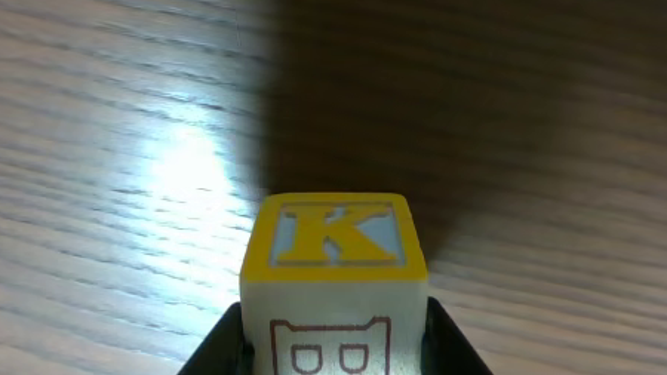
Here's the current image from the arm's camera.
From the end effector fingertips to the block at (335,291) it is 3 centimeters.
